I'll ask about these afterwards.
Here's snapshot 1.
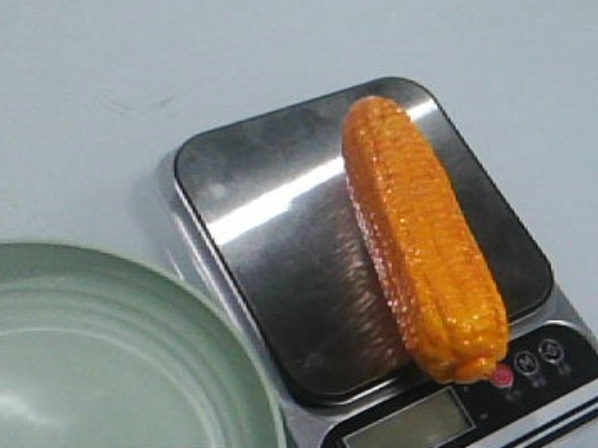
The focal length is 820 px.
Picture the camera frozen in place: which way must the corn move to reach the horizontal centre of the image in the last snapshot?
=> left
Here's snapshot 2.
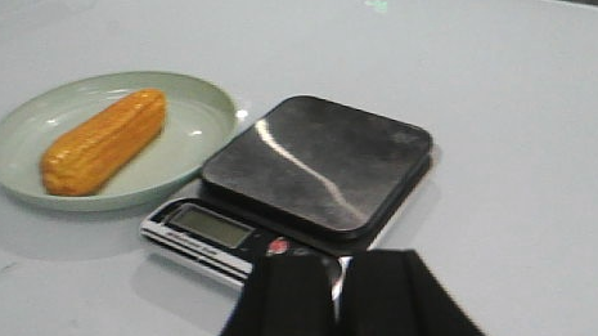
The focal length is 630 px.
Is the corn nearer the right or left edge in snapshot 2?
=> left
